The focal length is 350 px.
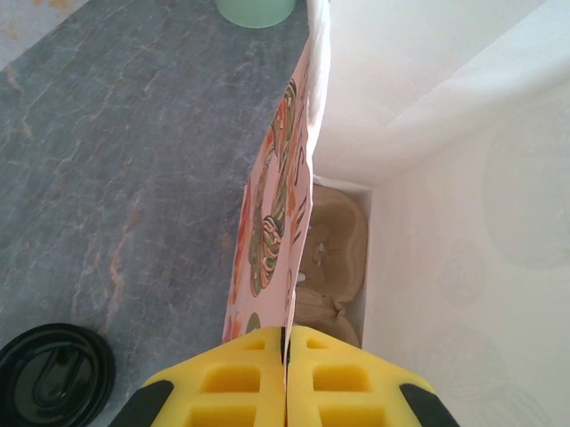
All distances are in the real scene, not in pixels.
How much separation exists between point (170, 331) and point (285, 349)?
0.953 feet

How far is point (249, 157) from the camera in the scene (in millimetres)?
390

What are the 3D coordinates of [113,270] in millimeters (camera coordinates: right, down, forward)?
(-166, 56, 347)

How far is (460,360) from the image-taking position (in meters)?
0.169

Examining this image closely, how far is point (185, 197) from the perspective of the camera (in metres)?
0.374

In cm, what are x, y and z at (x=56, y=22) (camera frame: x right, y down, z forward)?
(-28.0, -24.0, 43.3)

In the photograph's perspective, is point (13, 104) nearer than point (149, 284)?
No

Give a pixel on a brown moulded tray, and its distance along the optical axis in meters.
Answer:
(334,258), 0.283 meters

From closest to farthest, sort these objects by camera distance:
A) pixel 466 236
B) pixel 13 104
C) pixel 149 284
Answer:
pixel 466 236 → pixel 149 284 → pixel 13 104

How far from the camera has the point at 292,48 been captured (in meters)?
0.440

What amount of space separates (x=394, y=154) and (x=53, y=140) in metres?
0.367

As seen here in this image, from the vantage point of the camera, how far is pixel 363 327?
25.6cm

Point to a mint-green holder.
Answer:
[256,9]

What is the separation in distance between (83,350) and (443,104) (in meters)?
0.327

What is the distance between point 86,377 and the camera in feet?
0.957

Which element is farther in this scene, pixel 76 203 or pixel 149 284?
pixel 76 203

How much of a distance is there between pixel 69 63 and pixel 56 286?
268 millimetres

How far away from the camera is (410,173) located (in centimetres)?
23.3

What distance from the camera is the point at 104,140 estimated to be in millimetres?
390
